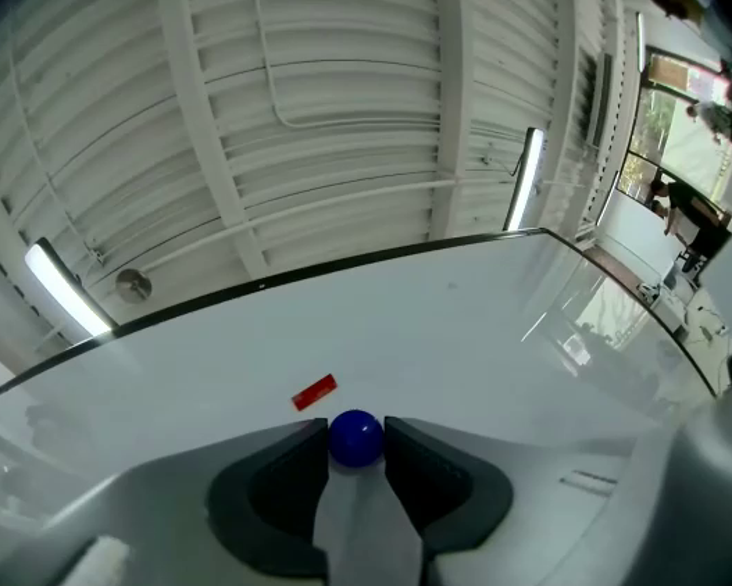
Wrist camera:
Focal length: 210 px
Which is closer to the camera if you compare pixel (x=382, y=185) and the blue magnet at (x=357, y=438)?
blue magnet at (x=357, y=438)
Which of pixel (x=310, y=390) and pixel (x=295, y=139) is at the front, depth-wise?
pixel (x=310, y=390)
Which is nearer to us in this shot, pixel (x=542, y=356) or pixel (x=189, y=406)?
pixel (x=189, y=406)
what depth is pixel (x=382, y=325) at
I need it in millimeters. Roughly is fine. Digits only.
153
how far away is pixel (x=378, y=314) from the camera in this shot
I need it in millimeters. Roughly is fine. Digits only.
161
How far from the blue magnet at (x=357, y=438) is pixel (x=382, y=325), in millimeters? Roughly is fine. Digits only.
83
